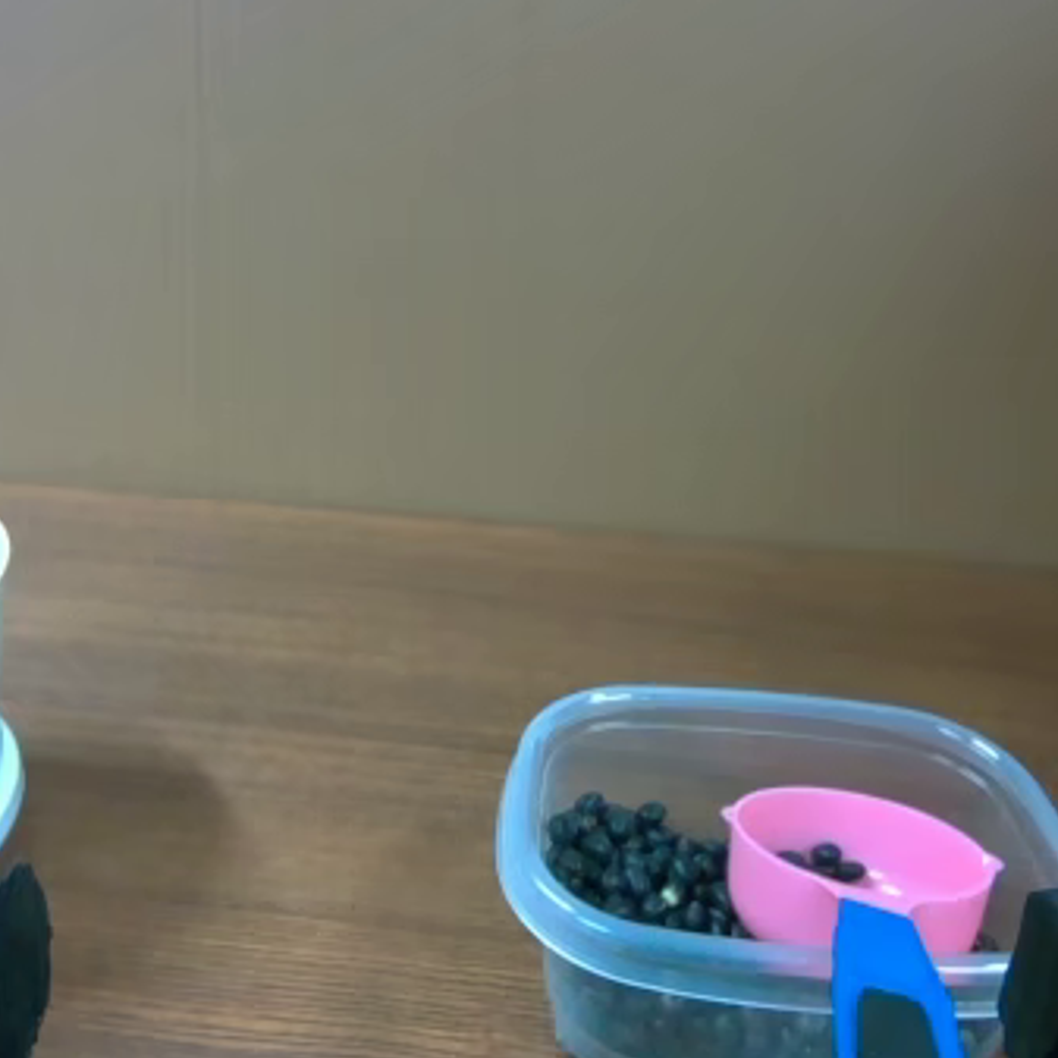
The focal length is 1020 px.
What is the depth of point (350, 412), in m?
0.61
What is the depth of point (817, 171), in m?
0.54
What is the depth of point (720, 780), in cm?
34.2
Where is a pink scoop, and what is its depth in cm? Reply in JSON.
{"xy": [880, 839], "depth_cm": 32.2}
